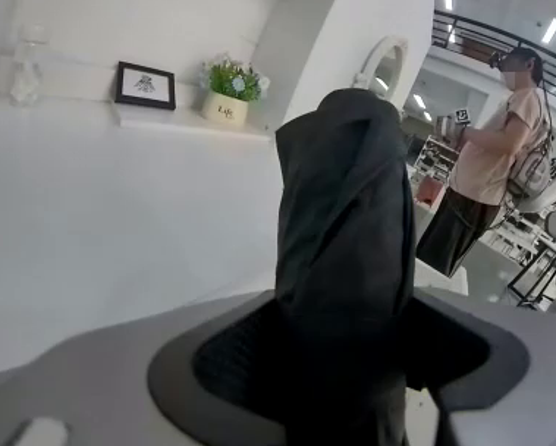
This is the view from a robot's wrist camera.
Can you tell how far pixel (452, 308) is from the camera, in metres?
0.071 m from the camera.
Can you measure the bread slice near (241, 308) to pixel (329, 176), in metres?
I can't answer that: there isn't a bread slice in the photo.
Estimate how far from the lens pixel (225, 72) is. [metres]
0.493 m from the camera.
